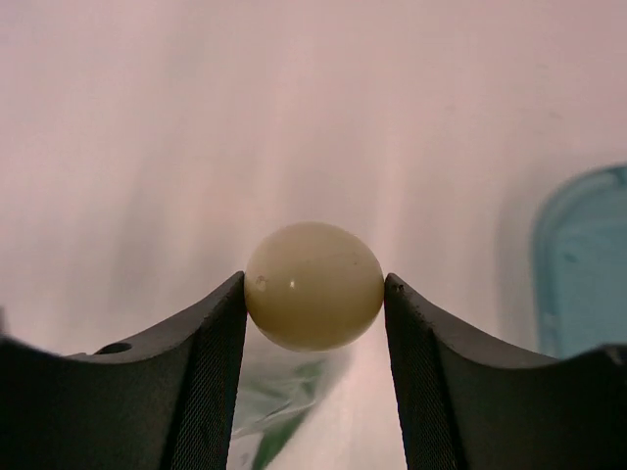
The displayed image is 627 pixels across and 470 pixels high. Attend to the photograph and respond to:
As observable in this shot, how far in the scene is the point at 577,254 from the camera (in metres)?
0.38

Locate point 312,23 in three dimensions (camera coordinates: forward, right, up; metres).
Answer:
(0.535, -0.003, 0.295)

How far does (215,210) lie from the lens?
49.0 cm

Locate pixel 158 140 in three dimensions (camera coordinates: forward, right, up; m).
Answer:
(0.535, -0.219, 0.131)

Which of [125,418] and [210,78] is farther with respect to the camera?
[210,78]

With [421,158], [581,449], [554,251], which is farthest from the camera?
[421,158]

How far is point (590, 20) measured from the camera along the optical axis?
45.6 cm

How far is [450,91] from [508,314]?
10.76 inches

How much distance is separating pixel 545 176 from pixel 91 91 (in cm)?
64.1

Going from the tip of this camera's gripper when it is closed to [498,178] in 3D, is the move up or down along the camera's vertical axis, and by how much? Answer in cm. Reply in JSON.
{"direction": "up", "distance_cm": 8.0}

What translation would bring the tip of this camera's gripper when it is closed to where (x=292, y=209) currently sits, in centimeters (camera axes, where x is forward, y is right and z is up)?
(32.3, -2.6, 4.7)

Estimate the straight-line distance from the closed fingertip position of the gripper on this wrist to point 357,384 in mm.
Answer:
307

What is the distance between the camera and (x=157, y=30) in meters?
0.59

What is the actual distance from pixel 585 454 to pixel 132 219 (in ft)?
1.79

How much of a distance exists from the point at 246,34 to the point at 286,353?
0.45m

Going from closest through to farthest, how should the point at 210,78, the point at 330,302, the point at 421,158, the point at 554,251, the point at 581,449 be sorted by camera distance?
the point at 581,449 < the point at 330,302 < the point at 554,251 < the point at 421,158 < the point at 210,78

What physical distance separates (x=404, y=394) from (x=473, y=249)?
1.110 ft

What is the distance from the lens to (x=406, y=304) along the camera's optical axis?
11.8 centimetres

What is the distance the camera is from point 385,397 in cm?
40.5

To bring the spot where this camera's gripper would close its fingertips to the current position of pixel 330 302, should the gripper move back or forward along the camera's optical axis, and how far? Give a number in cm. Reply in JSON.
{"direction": "back", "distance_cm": 2.4}

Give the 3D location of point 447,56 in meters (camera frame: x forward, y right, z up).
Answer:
(0.482, 0.169, 0.225)

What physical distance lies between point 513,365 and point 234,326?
3.37 inches

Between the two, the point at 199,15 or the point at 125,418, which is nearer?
the point at 125,418

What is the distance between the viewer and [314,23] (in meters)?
0.54

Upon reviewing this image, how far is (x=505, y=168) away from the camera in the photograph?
43.3 cm

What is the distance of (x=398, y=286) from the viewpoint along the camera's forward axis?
13.5 cm

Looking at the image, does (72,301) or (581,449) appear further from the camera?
(72,301)
